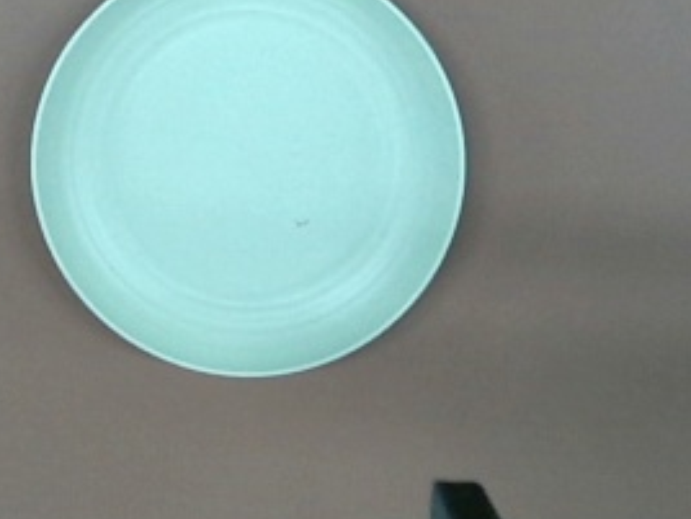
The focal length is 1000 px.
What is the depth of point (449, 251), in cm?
55.1
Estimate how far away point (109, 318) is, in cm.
54.1
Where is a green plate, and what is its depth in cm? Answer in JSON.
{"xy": [248, 163], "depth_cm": 54.5}
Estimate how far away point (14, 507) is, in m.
0.588
